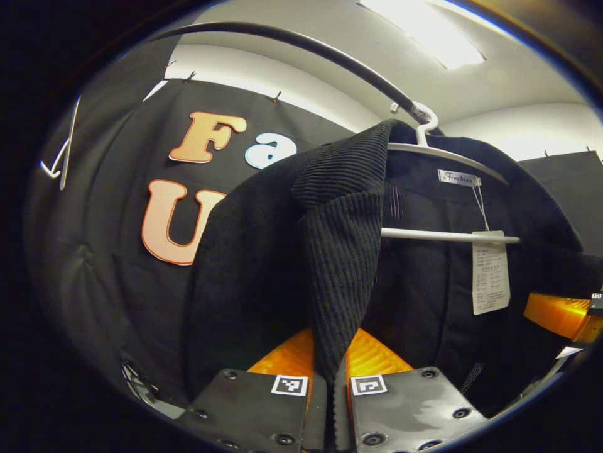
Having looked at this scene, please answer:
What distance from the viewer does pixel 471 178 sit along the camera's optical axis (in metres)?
0.147

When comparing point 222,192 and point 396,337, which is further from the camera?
point 222,192

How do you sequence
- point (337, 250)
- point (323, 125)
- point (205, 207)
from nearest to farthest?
point (337, 250) < point (205, 207) < point (323, 125)

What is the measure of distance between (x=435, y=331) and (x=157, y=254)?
0.725 metres

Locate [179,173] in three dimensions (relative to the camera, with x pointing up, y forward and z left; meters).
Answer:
(0.211, 0.599, 0.442)

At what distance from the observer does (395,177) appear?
165 millimetres

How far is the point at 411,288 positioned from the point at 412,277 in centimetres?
1.1

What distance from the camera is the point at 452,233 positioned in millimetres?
132

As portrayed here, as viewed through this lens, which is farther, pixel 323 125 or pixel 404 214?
pixel 323 125

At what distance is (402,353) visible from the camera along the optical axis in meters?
0.118

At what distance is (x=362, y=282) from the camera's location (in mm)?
97

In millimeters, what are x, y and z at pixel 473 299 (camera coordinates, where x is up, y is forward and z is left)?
(-77, 123, -155)

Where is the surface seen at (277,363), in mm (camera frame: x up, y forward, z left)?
(-80, 81, 15)

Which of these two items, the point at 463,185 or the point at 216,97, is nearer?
the point at 463,185

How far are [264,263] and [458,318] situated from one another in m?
0.177

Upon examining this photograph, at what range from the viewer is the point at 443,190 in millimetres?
153

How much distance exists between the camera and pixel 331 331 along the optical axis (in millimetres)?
87

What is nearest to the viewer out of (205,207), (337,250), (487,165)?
(337,250)

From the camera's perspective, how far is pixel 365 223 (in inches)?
4.10

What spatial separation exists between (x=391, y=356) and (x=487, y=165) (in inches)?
8.93

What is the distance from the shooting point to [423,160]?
0.160m

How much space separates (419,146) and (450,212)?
7.8 cm

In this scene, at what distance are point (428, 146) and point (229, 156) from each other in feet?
2.296
